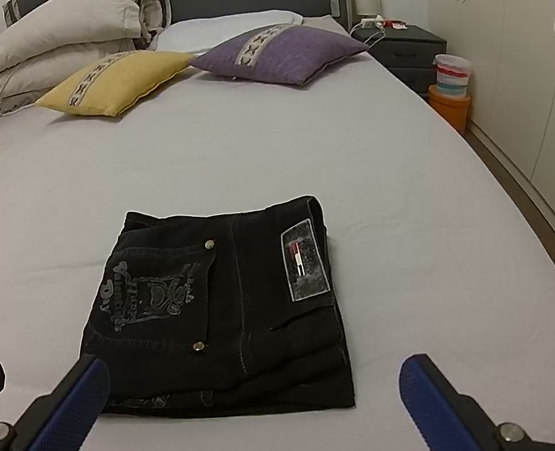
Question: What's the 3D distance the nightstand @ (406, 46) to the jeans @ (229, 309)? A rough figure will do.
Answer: 68 in

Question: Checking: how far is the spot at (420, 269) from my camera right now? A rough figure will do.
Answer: 14 in

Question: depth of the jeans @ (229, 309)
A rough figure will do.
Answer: 13 in

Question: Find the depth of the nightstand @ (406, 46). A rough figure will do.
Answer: 61 in

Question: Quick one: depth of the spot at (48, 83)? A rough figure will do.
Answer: 49 in

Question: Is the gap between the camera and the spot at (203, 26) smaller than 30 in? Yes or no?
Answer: no

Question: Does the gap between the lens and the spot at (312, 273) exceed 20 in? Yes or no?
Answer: no

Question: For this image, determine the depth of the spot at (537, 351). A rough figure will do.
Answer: 10 in

